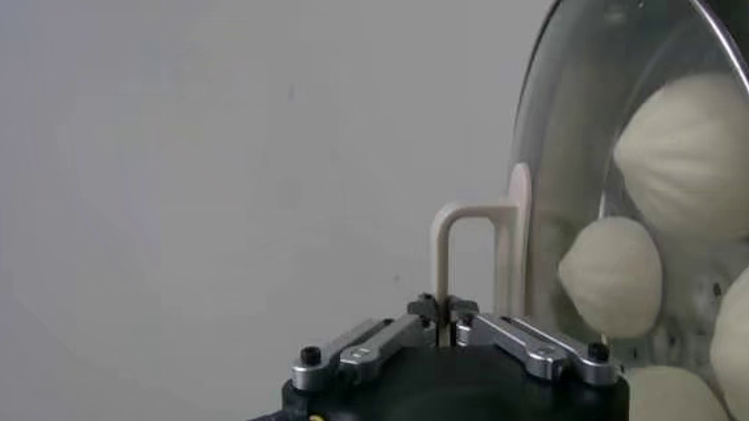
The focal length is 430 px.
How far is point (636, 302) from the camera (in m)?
0.255
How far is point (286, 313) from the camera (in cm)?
53.8
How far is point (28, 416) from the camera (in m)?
0.535
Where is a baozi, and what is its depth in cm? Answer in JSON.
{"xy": [608, 269], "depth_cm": 26.2}
